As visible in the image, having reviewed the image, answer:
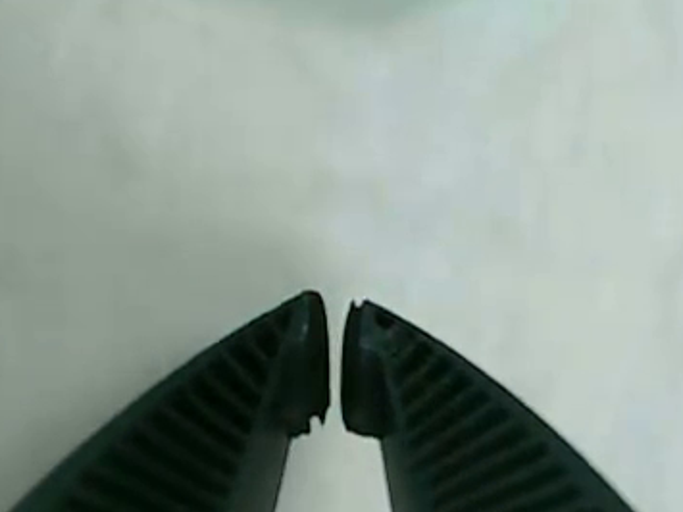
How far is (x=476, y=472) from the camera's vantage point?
0.329ft

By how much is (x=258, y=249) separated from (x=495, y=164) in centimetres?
5.0

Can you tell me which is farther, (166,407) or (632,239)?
(632,239)

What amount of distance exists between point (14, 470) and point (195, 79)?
0.08 meters

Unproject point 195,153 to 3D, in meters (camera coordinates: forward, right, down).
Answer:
(0.163, -0.027, -0.019)

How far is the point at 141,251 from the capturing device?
6.32 inches

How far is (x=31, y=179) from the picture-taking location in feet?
0.52

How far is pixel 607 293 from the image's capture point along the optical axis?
0.620 ft

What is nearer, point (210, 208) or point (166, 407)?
point (166, 407)

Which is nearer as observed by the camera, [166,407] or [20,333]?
[166,407]

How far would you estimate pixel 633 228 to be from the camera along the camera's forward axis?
192mm

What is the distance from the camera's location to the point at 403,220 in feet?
0.56

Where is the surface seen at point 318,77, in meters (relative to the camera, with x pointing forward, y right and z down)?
(0.167, -0.004, -0.034)

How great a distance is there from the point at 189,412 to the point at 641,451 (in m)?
0.12

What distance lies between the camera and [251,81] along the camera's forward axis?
16.4 centimetres

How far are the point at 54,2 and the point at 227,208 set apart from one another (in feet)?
0.16

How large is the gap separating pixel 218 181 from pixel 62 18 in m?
0.04

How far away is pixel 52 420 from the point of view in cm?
15.8

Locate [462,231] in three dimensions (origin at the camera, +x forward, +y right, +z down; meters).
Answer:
(0.171, 0.024, -0.005)

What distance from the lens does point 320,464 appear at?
0.554 ft

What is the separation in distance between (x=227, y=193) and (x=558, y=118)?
0.07 m
